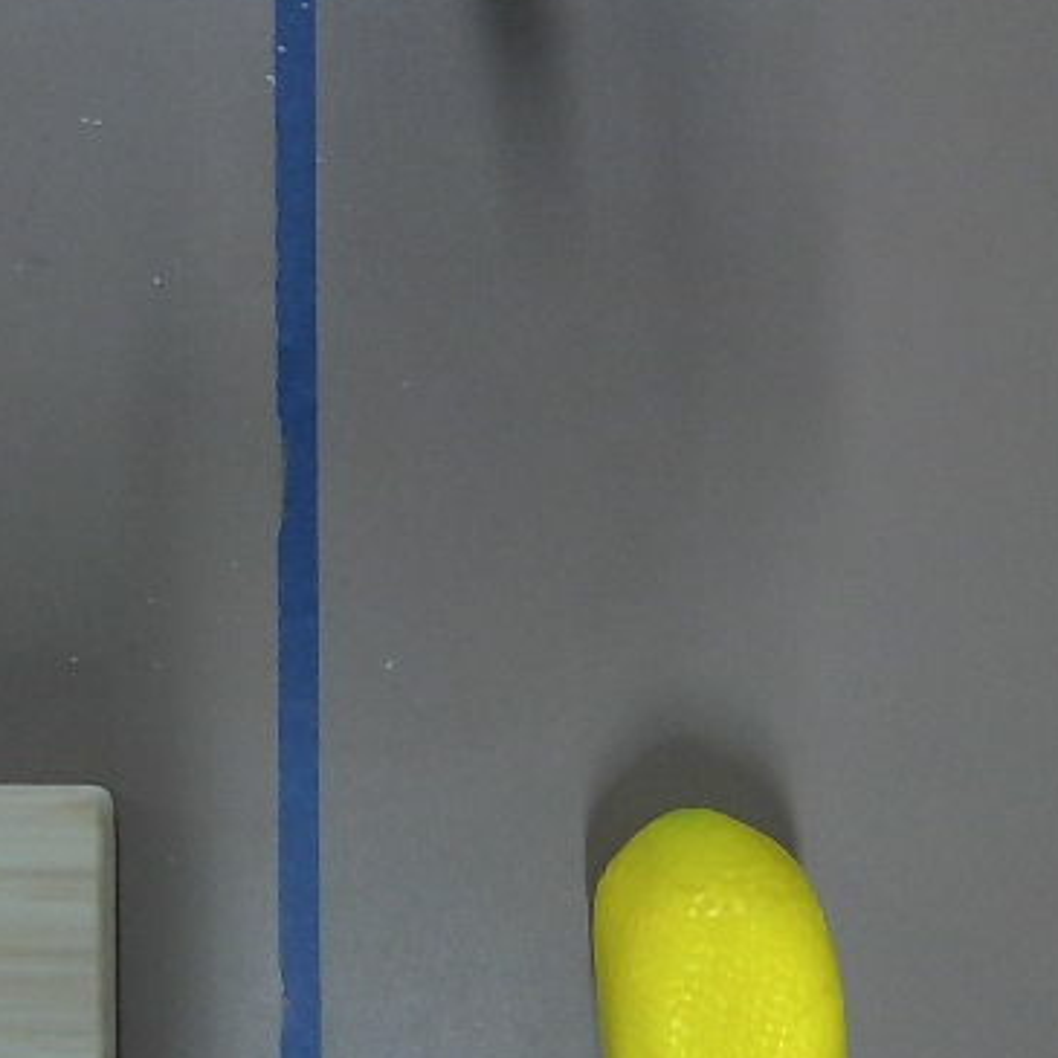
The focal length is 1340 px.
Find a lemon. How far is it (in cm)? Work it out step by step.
Location: (723, 1018)
Opposite edges: (602, 1016), (841, 996)
Size in the image = √((841 - 602)² + (1016 - 996)²) = 240 px
True size ≈ 5.1 cm
Distance = focal length · true size / size in the image = 1340 · 5.1 / 240 = 28.5 cm
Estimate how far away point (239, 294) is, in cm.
32.7
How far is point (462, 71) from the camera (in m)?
0.326
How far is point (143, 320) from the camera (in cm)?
32.8
